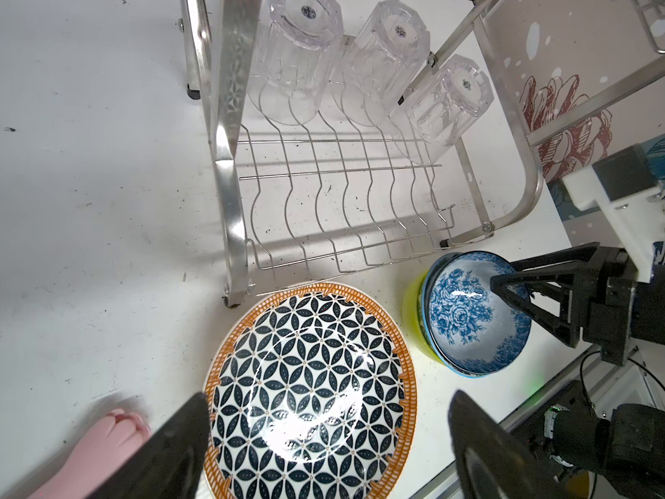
Increasing the gripper's distance from the small blue-floral ceramic bowl at (474, 331) requires a lateral move to the left.
The dish rack at (330, 208) is the target; the vertical direction the small blue-floral ceramic bowl at (474, 331) needs to travel in the image is up.
Relative to the dish rack at (330, 208), the small blue-floral ceramic bowl at (474, 331) is on the right in the image.
